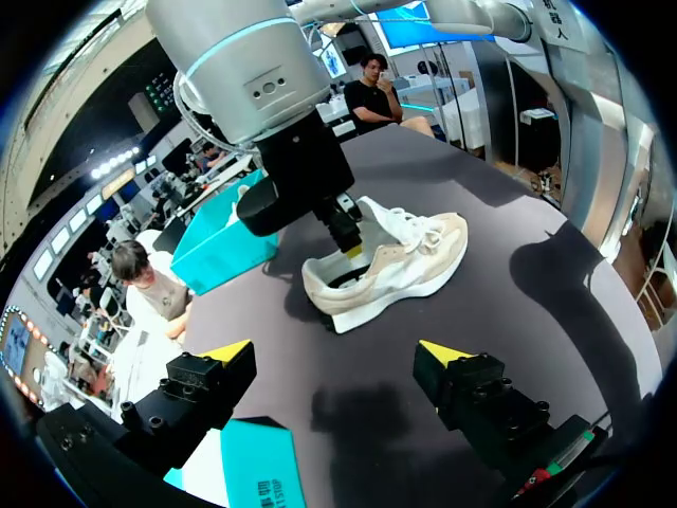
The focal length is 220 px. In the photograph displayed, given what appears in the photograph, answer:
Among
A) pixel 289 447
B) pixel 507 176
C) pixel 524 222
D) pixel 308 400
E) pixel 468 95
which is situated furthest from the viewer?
pixel 468 95

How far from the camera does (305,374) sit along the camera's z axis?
31.9 centimetres

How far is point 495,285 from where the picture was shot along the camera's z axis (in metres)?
0.29

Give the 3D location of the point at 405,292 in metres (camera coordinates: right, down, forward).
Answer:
(0.104, 0.050, 0.323)

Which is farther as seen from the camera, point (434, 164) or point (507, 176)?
point (434, 164)

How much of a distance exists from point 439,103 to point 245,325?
1788 millimetres

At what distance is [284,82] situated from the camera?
0.357 feet

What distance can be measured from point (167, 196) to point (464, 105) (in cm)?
629.6

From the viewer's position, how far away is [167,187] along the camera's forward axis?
442.0 centimetres

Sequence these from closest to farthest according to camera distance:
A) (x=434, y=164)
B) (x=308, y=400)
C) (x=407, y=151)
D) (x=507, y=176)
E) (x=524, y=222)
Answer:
(x=308, y=400) → (x=524, y=222) → (x=507, y=176) → (x=434, y=164) → (x=407, y=151)

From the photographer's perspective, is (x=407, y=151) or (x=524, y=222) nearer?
(x=524, y=222)

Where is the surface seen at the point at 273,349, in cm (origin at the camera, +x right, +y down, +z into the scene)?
(-11.4, 16.4, 37.2)

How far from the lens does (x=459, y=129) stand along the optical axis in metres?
1.60

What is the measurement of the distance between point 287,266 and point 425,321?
335 mm

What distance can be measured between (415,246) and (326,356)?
0.696ft

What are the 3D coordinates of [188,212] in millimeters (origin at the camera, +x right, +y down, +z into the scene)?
(-1570, -503, 1975)

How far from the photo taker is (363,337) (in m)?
0.33

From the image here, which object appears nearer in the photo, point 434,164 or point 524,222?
point 524,222

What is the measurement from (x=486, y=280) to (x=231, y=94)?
0.39 m

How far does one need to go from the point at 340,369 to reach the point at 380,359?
0.06 m

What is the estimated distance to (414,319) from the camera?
12.38 inches

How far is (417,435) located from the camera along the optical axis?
0.20 meters

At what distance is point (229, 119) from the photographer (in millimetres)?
122
